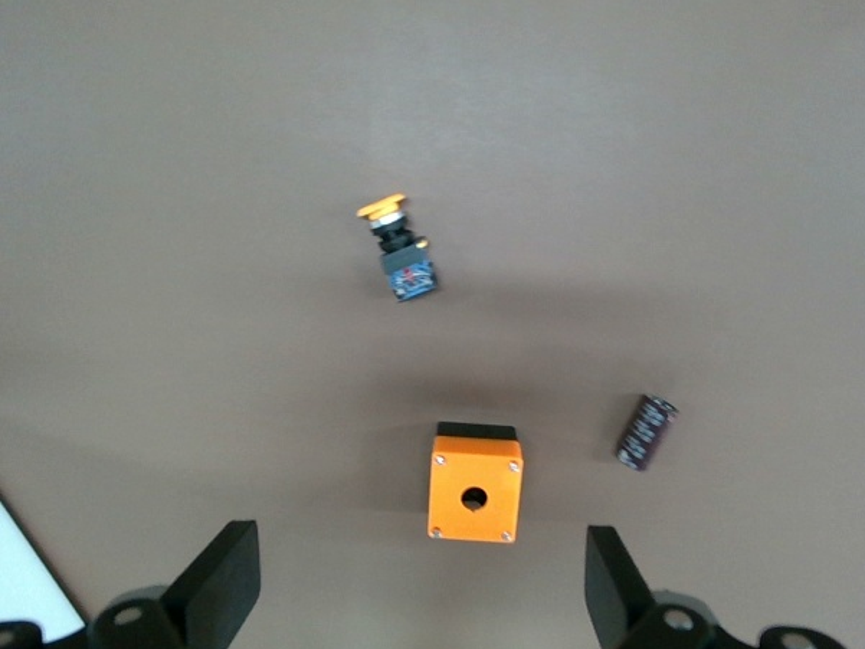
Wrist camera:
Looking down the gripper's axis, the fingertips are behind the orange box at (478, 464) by 10.8 inches.
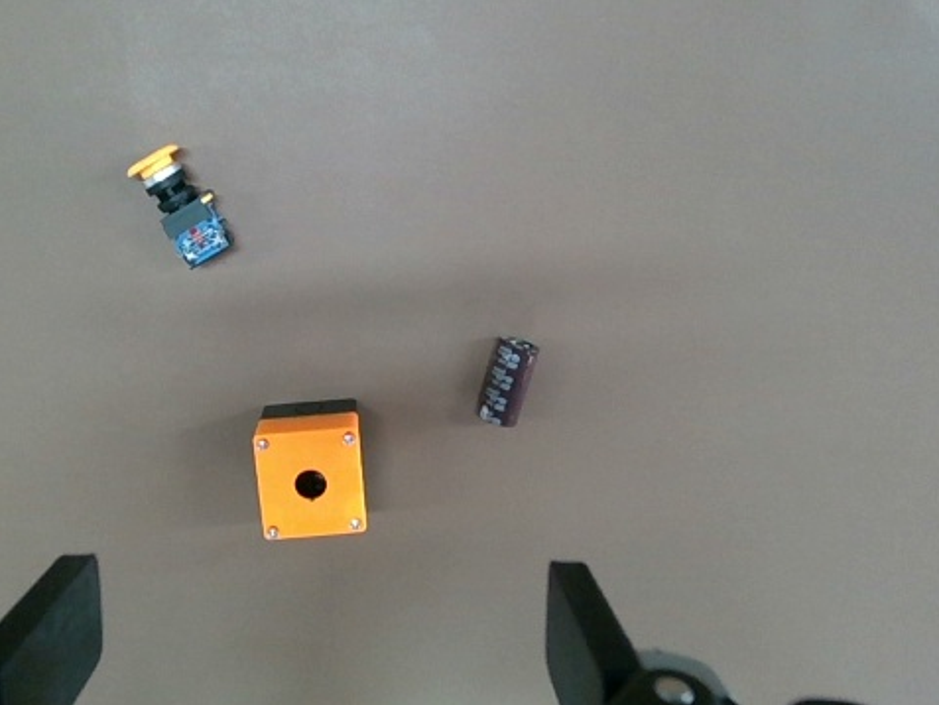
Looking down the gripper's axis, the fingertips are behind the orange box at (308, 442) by 13.8 inches.
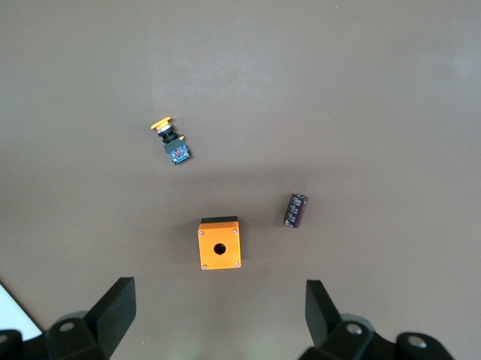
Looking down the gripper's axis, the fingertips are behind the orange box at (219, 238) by 13.6 inches.
